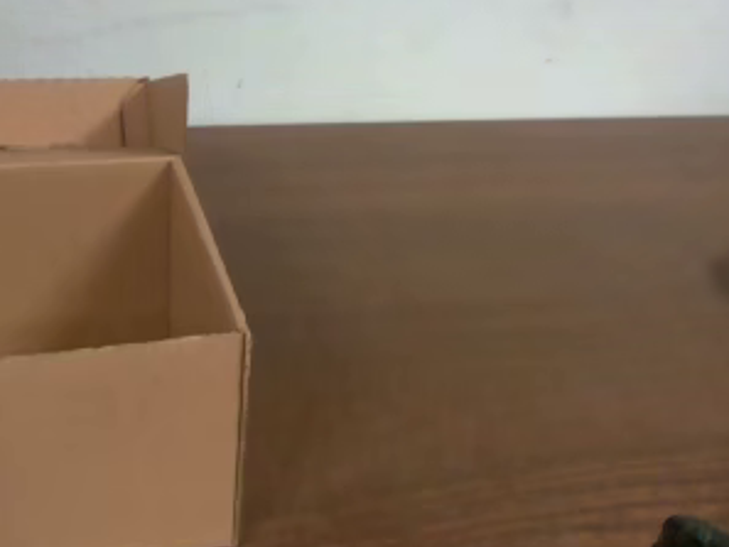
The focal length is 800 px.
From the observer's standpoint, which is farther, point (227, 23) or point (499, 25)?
point (499, 25)

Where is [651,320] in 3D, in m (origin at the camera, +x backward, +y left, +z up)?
(-0.471, -0.160, -0.026)

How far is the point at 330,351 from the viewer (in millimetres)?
406

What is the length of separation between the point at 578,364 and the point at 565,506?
4.00 inches

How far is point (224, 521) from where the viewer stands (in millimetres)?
287

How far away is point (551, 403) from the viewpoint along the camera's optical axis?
0.398m

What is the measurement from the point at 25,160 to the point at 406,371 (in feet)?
0.674

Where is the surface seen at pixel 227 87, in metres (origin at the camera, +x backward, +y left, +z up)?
(-0.612, 0.108, 0.145)

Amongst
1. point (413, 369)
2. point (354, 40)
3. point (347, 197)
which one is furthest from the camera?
point (354, 40)

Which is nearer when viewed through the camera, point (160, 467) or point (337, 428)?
point (160, 467)

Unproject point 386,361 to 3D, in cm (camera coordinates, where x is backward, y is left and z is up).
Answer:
(-40.7, -1.0, -4.5)

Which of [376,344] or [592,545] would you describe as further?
[376,344]

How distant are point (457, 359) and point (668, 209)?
0.855 feet

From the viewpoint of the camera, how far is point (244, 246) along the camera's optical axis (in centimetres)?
48.0

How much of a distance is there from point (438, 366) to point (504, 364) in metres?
0.036

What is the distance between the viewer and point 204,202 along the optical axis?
1.709 feet

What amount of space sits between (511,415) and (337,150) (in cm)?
29.3

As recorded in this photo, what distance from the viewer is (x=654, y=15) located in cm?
70.0

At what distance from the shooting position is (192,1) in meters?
0.569

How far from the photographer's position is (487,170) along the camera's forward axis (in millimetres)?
615

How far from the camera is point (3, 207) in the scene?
326 mm

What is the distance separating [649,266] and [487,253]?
0.102 meters

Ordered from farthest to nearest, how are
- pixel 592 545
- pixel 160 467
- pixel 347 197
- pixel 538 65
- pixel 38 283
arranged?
pixel 538 65 > pixel 347 197 > pixel 38 283 > pixel 592 545 > pixel 160 467
